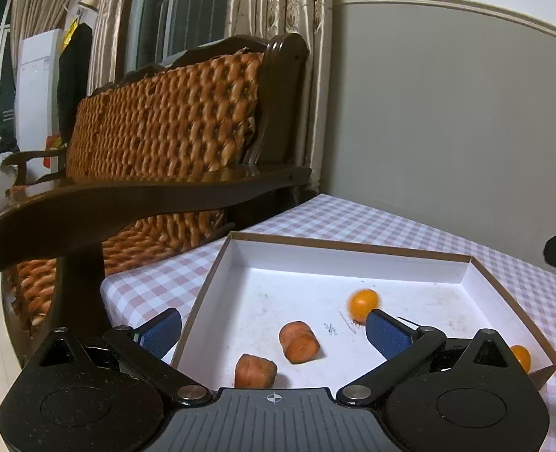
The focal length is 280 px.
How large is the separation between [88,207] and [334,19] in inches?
28.25

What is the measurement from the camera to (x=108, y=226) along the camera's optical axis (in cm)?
29.1

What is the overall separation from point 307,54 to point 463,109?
0.39 metres

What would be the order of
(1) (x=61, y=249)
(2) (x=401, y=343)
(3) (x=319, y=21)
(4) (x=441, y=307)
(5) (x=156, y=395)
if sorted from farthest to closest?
1. (3) (x=319, y=21)
2. (4) (x=441, y=307)
3. (1) (x=61, y=249)
4. (2) (x=401, y=343)
5. (5) (x=156, y=395)

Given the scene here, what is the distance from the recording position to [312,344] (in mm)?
204

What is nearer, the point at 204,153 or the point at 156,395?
the point at 156,395

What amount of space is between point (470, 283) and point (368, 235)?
20.4cm

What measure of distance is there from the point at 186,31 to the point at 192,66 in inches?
28.79

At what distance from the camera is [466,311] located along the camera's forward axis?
0.910 ft

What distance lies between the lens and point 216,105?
0.63 metres

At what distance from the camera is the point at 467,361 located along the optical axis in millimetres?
63

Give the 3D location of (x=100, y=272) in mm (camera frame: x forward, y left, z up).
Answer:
(312, 233, -58)

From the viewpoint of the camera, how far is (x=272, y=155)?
0.63 m

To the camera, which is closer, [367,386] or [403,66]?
[367,386]

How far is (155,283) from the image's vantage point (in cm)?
29.0

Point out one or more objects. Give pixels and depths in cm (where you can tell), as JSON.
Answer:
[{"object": "small orange", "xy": [365, 304]}, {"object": "dark wooden chair", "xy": [154, 194], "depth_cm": 34.0}, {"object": "shallow white box", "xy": [350, 256], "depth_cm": 32.4}]

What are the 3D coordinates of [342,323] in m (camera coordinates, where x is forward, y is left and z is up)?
(0.254, -0.063, -0.093)

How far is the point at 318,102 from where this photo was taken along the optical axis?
635 mm
